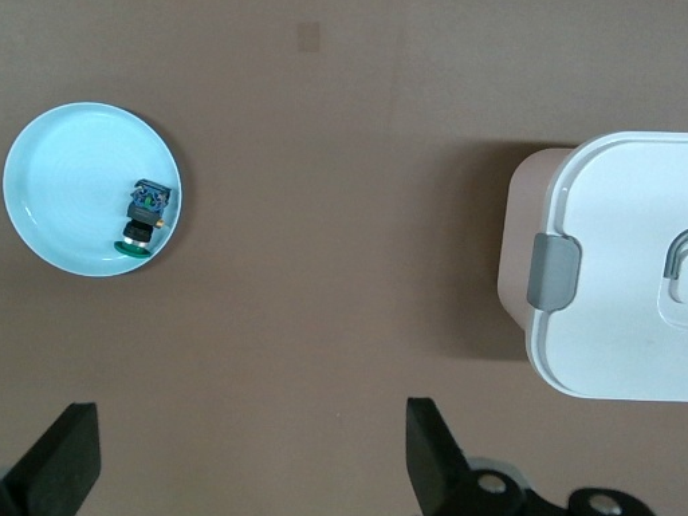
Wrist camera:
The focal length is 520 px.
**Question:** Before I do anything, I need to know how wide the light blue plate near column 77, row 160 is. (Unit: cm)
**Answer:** 18.6 centimeters.

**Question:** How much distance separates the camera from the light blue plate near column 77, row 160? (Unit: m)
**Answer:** 0.553 meters.

